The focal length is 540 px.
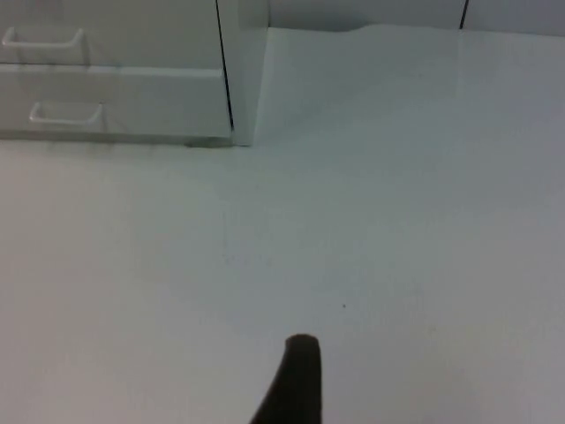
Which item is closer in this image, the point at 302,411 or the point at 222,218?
the point at 302,411

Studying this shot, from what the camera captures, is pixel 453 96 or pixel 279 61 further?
pixel 279 61

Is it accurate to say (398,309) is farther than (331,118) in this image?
No

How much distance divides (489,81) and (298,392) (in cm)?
62.2

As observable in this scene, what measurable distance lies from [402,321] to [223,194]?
8.36 inches

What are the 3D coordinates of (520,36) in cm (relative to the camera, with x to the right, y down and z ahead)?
(30.2, -24.2, 68.7)

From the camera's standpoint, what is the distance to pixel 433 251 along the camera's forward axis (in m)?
0.482

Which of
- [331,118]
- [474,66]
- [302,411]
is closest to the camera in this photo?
[302,411]

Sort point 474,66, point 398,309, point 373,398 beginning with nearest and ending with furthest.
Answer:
point 373,398 < point 398,309 < point 474,66

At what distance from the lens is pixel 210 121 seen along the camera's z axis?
0.543m

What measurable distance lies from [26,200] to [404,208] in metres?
0.370

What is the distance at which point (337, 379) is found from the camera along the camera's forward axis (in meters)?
0.410

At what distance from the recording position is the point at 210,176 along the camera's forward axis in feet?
1.806

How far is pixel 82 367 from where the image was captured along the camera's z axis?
42.3cm

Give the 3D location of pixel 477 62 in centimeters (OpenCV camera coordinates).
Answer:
(23.6, -19.9, 65.5)

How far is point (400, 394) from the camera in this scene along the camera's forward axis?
401mm

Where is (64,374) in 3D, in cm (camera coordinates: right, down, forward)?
(-16.8, 11.4, 41.9)

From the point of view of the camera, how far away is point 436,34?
2.283ft

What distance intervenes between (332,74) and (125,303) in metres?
0.370

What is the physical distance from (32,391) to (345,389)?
23.7 centimetres

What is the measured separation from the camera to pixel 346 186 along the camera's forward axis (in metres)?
0.534

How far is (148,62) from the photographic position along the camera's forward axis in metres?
0.497

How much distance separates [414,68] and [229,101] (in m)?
0.252
